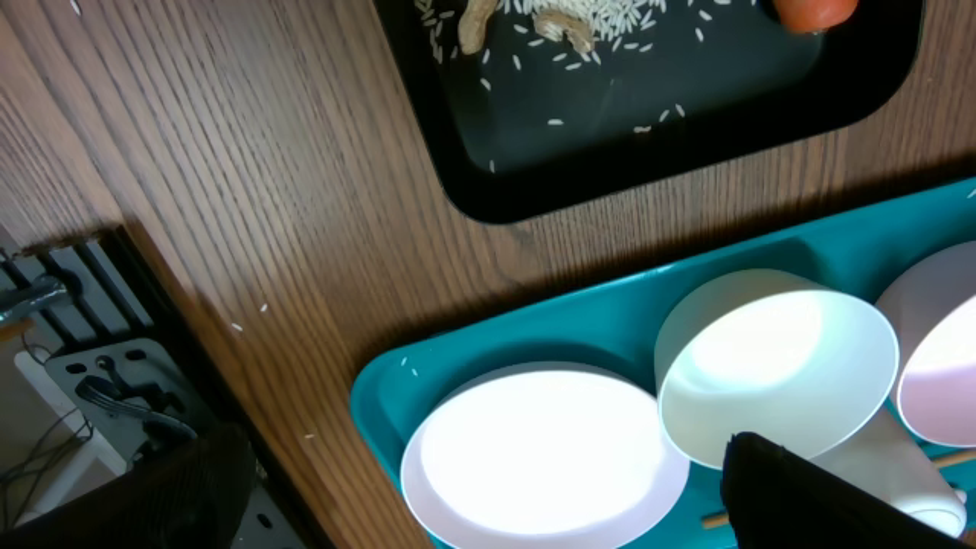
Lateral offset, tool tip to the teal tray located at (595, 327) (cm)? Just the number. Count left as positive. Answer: -6.2
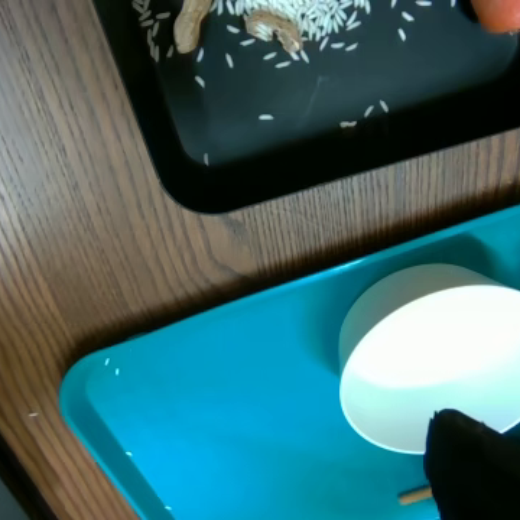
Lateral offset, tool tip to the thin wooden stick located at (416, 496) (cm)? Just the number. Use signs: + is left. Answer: -17.1
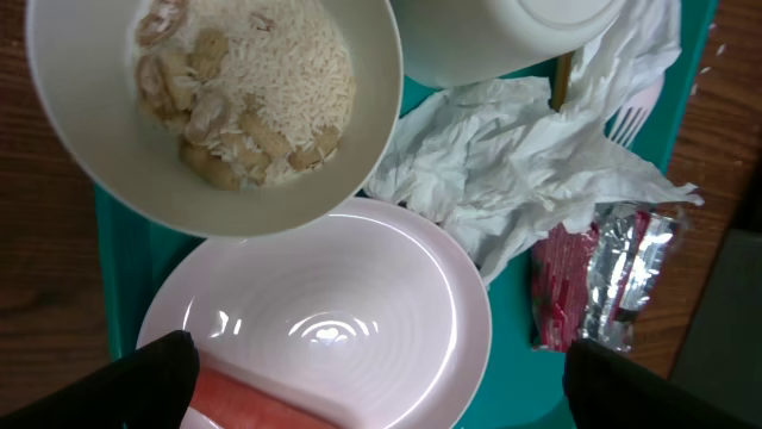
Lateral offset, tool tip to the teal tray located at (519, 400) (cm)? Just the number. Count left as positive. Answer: -10.0
